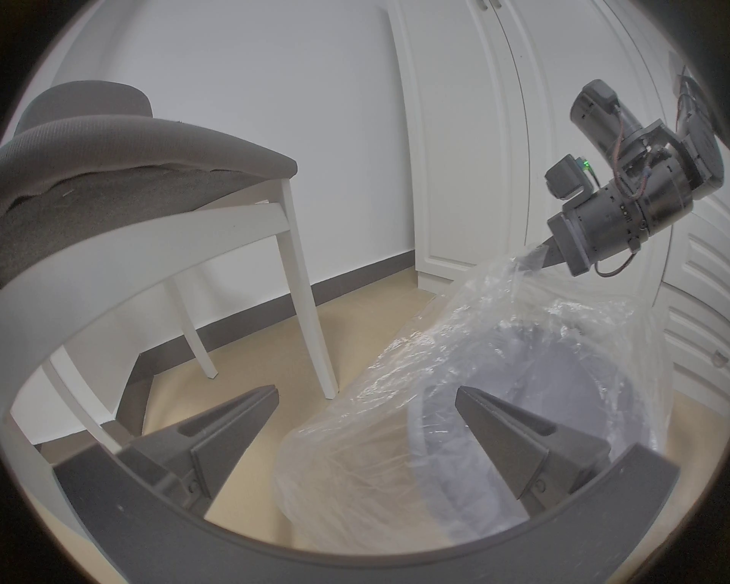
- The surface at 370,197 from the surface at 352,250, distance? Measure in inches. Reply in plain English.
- The distance of the surface at 370,197 from the surface at 352,250 is about 9.6 in.
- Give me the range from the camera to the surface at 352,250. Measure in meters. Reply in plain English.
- The depth of the surface at 352,250 is 0.823 m.
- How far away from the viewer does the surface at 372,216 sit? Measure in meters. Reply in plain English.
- Seen from the camera, the surface at 372,216 lies at a depth of 0.832 m.
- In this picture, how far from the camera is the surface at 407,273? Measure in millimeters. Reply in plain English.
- Along the camera's viewing axis, the surface at 407,273 is 1017 mm out.
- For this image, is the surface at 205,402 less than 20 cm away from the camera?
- no
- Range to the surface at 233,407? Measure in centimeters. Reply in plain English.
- The range from the camera to the surface at 233,407 is 6.2 cm.
